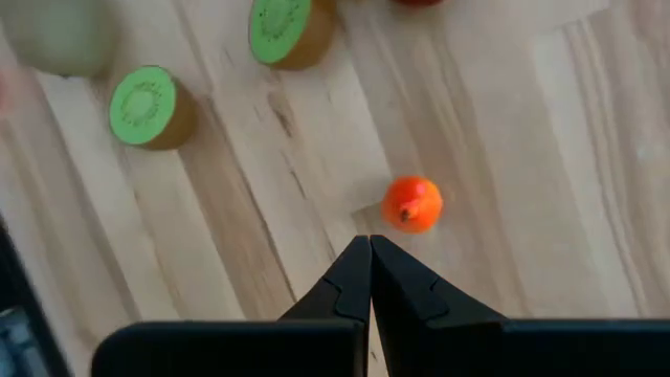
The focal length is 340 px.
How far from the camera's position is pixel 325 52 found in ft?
0.616

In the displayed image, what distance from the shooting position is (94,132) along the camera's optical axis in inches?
9.48

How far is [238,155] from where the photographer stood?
0.218 metres

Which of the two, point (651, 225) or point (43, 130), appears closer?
point (651, 225)

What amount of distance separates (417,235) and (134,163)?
0.199 m

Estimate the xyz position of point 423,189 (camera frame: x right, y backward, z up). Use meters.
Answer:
(0.043, -0.177, 0.000)

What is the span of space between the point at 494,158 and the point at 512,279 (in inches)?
2.73

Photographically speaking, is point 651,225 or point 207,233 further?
point 207,233

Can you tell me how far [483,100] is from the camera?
18.0 centimetres

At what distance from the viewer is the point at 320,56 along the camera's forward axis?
0.605 ft

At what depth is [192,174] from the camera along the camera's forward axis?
22.8 centimetres

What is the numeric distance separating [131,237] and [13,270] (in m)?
0.129

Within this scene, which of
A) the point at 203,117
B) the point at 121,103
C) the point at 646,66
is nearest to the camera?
the point at 646,66

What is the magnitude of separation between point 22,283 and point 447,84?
36.5 centimetres

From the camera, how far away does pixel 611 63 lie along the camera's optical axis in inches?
6.49

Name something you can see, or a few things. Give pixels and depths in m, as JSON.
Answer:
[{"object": "small orange-red fruit", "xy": [410, 204], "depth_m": 0.173}]

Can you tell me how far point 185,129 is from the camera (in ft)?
0.666

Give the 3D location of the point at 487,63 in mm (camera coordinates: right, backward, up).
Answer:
(76, -177, 66)
